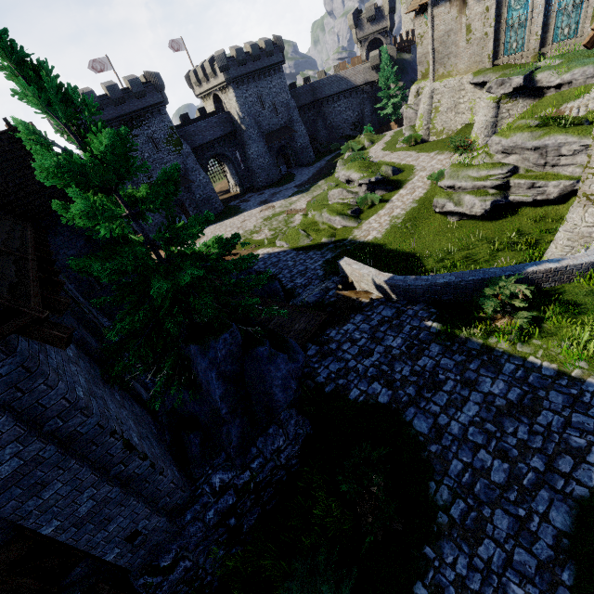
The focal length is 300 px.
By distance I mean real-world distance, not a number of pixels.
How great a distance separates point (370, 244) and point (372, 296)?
765 centimetres

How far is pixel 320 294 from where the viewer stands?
12336mm

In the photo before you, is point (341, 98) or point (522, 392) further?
point (341, 98)

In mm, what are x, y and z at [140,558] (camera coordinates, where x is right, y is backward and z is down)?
(-3091, -5871, 5165)

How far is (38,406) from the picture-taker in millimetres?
4230

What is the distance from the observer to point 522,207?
1564 centimetres

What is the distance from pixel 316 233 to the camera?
70.5 ft

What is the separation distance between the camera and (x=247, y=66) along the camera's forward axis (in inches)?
1606

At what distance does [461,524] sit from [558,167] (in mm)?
16070

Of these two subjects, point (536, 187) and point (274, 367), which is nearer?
point (274, 367)

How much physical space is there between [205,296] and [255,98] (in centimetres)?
4652

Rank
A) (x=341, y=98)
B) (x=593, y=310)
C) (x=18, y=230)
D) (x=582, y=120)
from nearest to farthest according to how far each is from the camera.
1. (x=593, y=310)
2. (x=18, y=230)
3. (x=582, y=120)
4. (x=341, y=98)

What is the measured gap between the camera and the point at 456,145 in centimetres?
2303

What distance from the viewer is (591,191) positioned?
1035 cm

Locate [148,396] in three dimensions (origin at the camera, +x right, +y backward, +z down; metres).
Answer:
(-4.58, -9.20, 3.09)

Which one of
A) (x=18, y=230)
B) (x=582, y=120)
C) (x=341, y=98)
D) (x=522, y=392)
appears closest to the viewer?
(x=522, y=392)

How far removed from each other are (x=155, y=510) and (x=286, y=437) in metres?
3.10

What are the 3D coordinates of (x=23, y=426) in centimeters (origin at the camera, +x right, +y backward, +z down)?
(-373, -405, 177)

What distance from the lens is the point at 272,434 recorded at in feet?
24.3

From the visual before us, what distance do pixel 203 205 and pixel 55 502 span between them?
4188 centimetres

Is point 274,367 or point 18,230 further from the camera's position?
point 18,230

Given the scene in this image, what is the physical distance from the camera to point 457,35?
957 inches

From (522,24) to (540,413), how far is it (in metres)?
28.9
